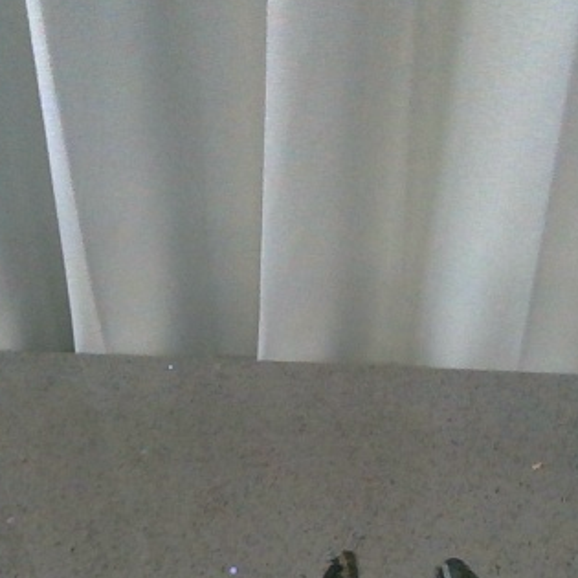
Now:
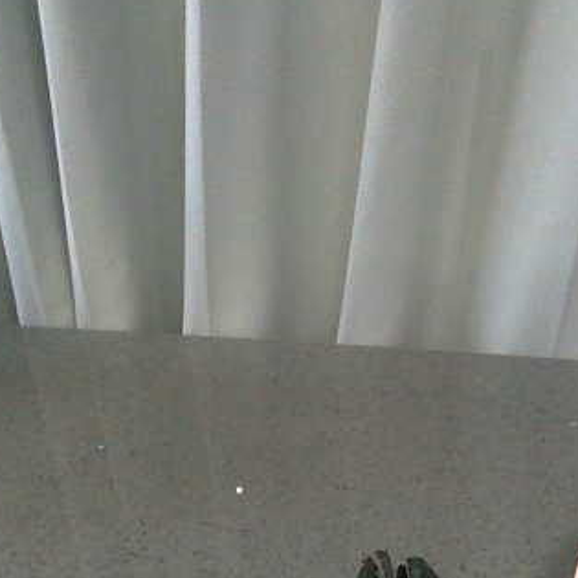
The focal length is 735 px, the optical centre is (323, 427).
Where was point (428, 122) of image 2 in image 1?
[345, 84]
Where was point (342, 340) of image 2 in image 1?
[263, 355]
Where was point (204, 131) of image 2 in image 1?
[61, 105]
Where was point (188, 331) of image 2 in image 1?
[80, 348]
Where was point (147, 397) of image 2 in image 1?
[14, 439]
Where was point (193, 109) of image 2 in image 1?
[43, 77]
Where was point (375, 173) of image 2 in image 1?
[282, 153]
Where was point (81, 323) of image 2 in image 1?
out of view
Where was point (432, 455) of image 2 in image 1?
[353, 517]
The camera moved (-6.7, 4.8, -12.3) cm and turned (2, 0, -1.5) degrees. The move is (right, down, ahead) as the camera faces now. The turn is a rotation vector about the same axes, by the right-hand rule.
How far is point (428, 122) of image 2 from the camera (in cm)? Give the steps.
In image 1: (345, 84)
Lens distortion: small
Without the rotation = (345, 84) rotated by (-2, 0, 1.5) degrees = (353, 115)
Parallax in x = 353 - 428 = -75 px
Pixels from centre = 353 - 323 = 30 px
Depth = (focal length * move right - pixels from centre * move ahead) / parallax = (735 * (-6.7) - 30 * (-12.3)) / (-75) = (-4924.5 - (-369)) / (-75) = -4555.5 / (-75) = 60.7 cm
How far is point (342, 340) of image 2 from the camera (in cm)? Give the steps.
In image 1: (263, 355)
Lens distortion: small
Without the rotation = (263, 355) rotated by (-2, 0, 1.5) degrees = (265, 379)
Parallax in x = 265 - 342 = -77 px
Pixels from centre = 265 - 323 = -58 px
Depth = (focal length * move right - pixels from centre * move ahead) / parallax = (735 * (-6.7) - (-58) * (-12.3)) / (-77) = (-4924.5 - 713.4) / (-77) = -5637.9 / (-77) = 73.2 cm
